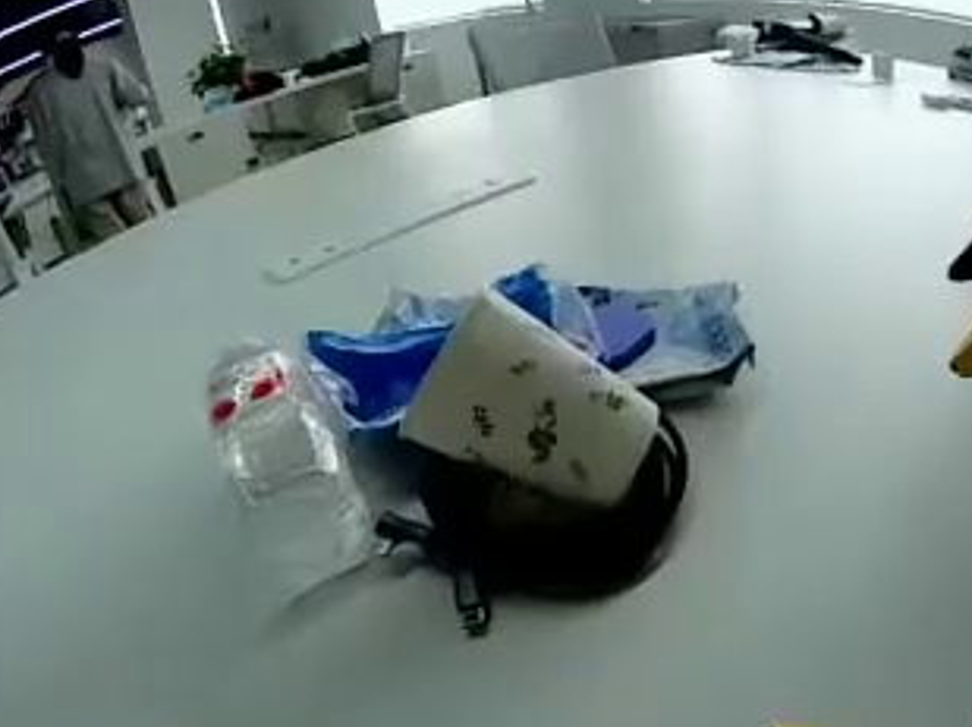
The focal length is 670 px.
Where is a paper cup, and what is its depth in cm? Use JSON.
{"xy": [514, 401], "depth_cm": 22.5}
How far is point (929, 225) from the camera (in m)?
0.447
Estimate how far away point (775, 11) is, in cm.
202.6
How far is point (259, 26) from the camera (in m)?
5.295
